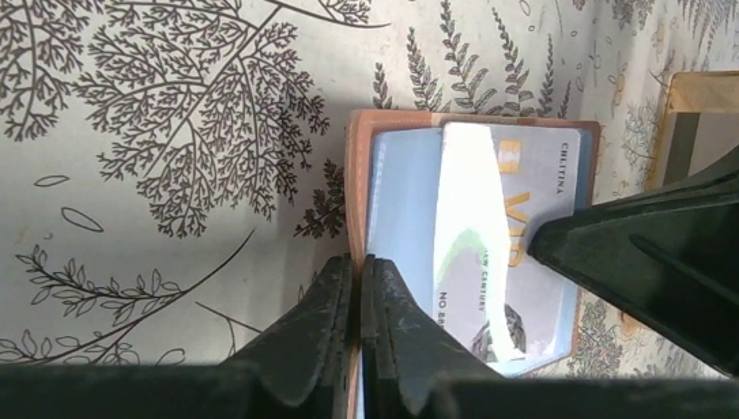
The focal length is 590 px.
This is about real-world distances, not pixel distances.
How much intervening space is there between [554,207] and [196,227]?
13.6cm

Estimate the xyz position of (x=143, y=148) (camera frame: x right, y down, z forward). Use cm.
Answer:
(-4.7, -1.3, 12.1)

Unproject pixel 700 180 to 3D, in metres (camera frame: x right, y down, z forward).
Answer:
(0.124, -0.011, 0.219)

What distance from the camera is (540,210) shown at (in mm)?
211

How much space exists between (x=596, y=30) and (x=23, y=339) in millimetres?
256

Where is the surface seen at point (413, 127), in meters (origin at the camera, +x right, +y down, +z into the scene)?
(0.012, -0.022, 0.156)

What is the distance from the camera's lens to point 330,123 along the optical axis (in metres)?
0.158

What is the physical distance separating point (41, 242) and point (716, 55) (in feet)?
1.492

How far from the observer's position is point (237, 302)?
0.145 m

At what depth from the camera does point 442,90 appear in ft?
0.628

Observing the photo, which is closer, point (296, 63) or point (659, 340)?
point (296, 63)

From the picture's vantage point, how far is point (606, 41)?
0.277 m

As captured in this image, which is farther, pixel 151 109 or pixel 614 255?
pixel 614 255

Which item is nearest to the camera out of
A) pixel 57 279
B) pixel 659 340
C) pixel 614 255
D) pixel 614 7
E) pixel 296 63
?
pixel 57 279

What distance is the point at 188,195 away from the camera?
5.14 inches

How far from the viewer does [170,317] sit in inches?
5.20

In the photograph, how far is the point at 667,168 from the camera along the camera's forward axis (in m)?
0.347

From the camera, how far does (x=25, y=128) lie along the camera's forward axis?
0.105 metres

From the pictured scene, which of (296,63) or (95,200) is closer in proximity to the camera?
(95,200)

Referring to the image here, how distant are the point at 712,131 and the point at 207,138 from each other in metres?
0.310

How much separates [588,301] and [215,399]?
1.011 feet

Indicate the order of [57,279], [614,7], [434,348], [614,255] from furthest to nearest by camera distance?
[614,7] → [614,255] → [57,279] → [434,348]
